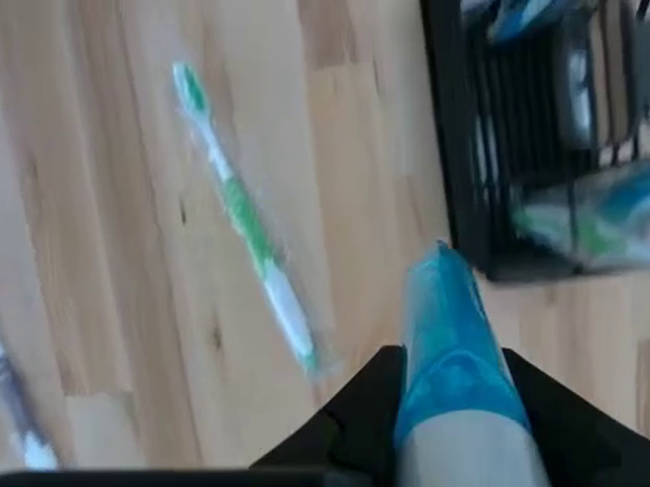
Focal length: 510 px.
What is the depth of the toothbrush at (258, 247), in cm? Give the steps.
Physical size ≈ 19.1 cm
Edge pixels: (175, 64), (314, 370)
Size in the image = √((314 - 175)² + (370 - 64)²) = 336 px
Distance from the camera = focal length · physical size / size in the image = 510 · 19.1 / 336 = 29.0 cm
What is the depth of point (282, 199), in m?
0.292
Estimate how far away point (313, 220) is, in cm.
29.3
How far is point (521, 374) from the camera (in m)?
0.090
